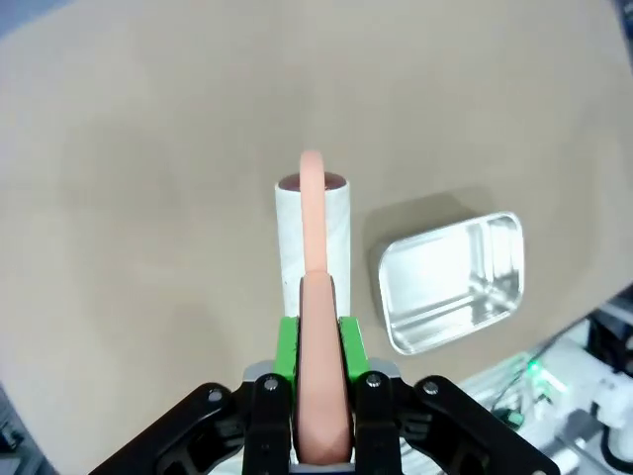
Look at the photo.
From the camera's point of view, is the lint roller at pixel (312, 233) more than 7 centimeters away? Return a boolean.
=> true
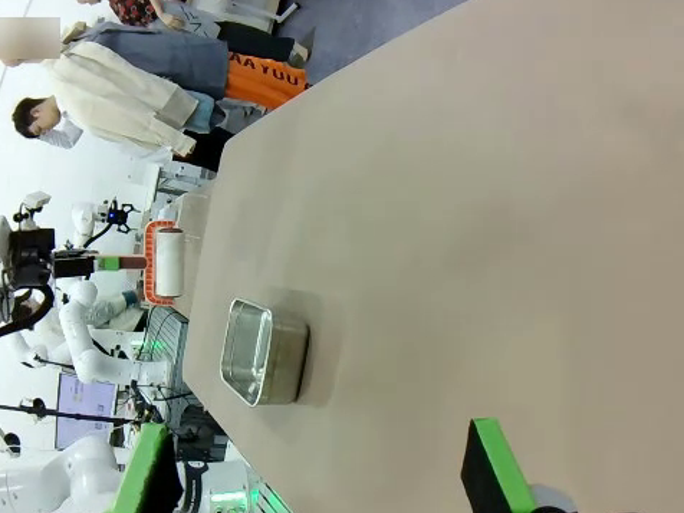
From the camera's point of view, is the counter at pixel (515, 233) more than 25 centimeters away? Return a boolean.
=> true
